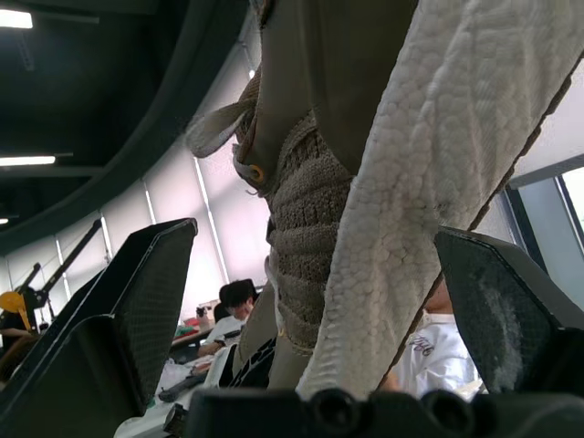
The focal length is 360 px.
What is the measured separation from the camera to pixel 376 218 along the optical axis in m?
0.100

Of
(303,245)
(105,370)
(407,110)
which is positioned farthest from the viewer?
(303,245)

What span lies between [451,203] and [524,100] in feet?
0.103

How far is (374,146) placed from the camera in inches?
3.57

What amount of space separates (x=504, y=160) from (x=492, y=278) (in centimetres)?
3.8

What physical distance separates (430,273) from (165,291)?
0.079 meters

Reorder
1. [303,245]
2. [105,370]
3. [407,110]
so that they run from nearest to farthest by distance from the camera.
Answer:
[105,370] < [407,110] < [303,245]

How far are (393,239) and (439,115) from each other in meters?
0.036

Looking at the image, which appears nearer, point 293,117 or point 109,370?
point 109,370

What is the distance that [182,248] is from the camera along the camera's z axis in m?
0.093

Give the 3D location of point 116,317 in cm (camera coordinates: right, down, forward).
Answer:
(-3.0, 1.7, 6.0)

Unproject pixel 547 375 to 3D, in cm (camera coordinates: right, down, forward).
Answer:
(4.7, 2.9, 6.4)

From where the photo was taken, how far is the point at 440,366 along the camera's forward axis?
2.795 ft

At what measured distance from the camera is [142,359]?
2.70 inches

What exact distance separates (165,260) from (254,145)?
0.071 m

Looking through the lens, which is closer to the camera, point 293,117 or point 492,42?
point 492,42

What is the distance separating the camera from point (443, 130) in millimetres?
90

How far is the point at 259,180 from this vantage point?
0.143 m

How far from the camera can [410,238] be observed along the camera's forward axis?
4.13 inches

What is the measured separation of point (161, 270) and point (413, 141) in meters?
0.069

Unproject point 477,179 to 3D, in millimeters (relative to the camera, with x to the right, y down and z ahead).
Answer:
(51, -10, 97)

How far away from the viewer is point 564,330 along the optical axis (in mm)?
61

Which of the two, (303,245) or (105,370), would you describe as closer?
(105,370)
